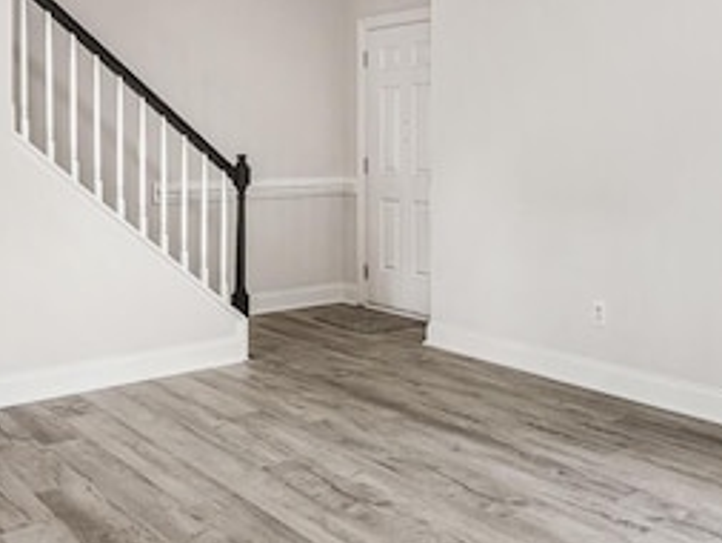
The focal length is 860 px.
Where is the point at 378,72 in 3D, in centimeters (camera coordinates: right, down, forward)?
(14, -153, 650)

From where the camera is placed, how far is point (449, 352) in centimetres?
526

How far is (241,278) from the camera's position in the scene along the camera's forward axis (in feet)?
17.1

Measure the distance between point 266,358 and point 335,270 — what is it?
1.83 meters

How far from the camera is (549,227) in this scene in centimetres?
460

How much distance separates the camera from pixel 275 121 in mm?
6502

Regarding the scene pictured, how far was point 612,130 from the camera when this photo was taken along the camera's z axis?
419 cm

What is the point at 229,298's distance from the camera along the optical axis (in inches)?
219

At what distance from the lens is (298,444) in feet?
12.5

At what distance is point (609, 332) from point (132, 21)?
3660 millimetres

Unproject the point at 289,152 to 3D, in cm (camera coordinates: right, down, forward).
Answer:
(-53, -92, 661)

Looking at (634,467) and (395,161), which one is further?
(395,161)

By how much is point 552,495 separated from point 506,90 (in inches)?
96.3

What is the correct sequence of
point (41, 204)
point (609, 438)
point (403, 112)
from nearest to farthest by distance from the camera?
point (609, 438) → point (41, 204) → point (403, 112)

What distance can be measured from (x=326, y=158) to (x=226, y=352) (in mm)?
2232

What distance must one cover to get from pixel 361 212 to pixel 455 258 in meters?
1.73

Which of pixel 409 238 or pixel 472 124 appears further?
pixel 409 238

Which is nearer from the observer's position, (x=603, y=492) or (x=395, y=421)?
(x=603, y=492)

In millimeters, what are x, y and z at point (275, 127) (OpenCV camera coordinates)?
(-628, -1101, 6510)

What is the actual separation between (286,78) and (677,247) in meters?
3.53

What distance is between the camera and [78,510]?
3211 mm

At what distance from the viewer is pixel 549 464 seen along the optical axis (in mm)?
3480

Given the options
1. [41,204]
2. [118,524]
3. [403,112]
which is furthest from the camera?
[403,112]
